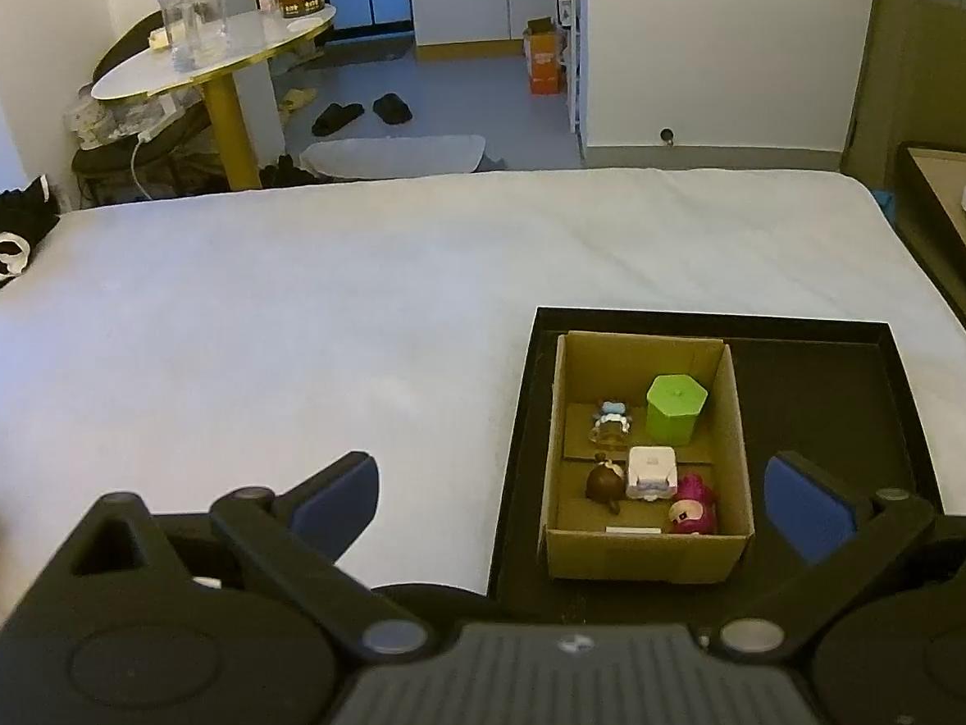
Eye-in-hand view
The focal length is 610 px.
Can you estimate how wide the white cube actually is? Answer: approximately 1.7in
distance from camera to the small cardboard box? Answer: approximately 18.7in
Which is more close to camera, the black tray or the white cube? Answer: the white cube
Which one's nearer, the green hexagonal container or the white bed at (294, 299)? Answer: the green hexagonal container
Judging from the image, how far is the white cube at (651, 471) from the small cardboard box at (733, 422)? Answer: approximately 3.1in
